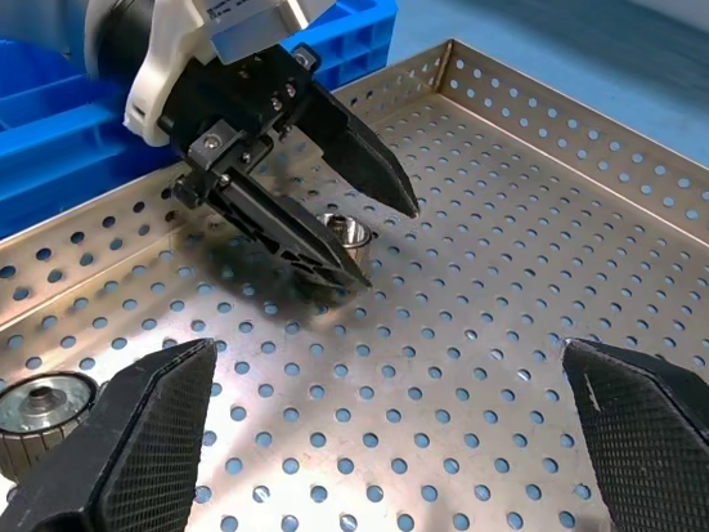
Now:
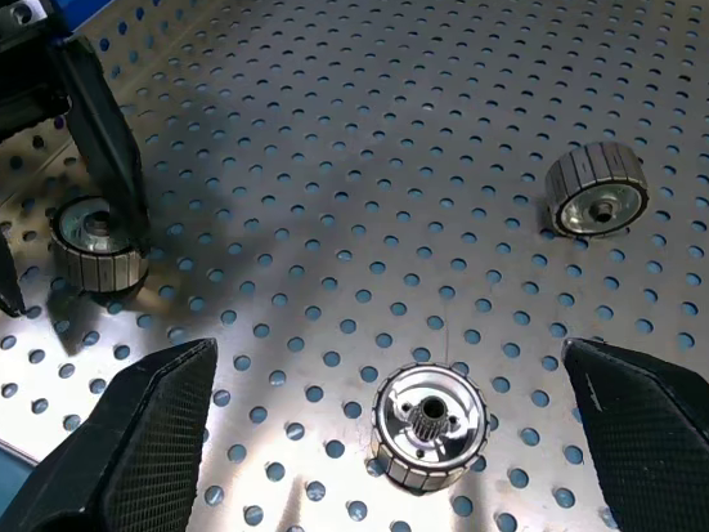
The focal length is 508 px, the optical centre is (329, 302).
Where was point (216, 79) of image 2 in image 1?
hidden
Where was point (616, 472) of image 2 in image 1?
on the gripper
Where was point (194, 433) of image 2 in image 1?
on the gripper
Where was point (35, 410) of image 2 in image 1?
out of view
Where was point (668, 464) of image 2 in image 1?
on the gripper
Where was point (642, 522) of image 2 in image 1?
on the gripper
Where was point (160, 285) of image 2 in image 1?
hidden
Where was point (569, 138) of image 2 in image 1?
hidden
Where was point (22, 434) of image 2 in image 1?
out of view
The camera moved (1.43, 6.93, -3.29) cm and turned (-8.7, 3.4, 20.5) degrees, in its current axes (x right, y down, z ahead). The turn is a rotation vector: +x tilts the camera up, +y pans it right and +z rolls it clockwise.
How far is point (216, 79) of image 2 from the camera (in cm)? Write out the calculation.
Match in image 1: hidden, so can't triangulate
Depth by eye ≈ 28.8 cm
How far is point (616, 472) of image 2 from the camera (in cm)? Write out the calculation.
Match in image 1: it moves with the camera, so can't triangulate
Depth by eye ≈ 8.5 cm
